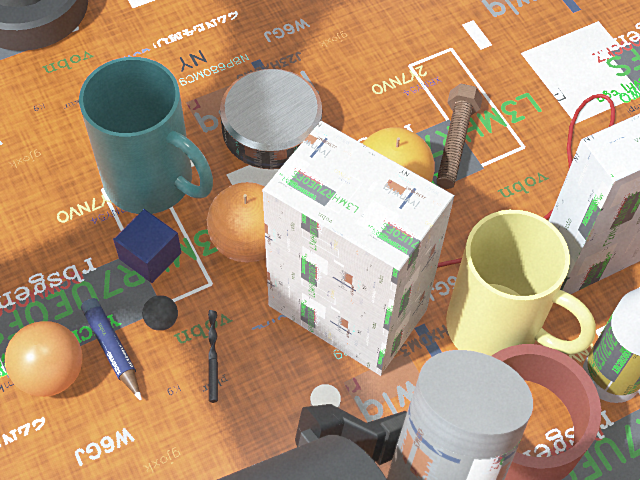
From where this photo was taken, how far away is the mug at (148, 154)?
0.788 m.
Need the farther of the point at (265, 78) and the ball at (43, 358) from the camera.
The point at (265, 78) lies farther out.
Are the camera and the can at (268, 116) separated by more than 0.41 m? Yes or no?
yes
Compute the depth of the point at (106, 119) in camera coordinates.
Roughly 0.841 m.
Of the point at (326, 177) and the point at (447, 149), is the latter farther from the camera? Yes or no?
yes
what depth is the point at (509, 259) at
0.791 m.
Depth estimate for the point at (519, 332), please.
The camera is 0.748 m from the point at (519, 332).
